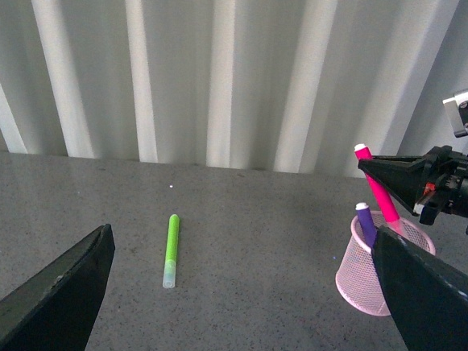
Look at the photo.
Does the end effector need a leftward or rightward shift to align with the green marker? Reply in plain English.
From the hand's current position, the green marker is to the left.
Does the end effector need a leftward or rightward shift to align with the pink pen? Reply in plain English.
From the hand's current position, the pink pen is to the right.
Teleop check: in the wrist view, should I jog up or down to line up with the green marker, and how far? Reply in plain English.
The vertical component of the green marker's offset from the gripper axis, in the wrist image, is 10.2 inches down.
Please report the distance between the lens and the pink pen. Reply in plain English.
The camera is separated from the pink pen by 13.3 inches.
